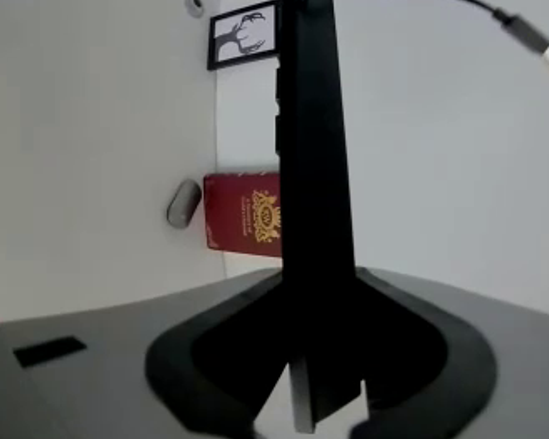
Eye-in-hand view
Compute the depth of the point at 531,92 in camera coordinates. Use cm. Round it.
Estimated at 25 cm.
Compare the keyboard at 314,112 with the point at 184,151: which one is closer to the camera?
Closer: the keyboard at 314,112
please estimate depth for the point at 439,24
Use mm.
That's 303 mm.
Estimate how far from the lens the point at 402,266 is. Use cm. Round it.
Approximately 45 cm.
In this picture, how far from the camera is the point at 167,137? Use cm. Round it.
About 49 cm.
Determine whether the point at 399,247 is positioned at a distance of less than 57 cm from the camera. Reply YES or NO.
YES.
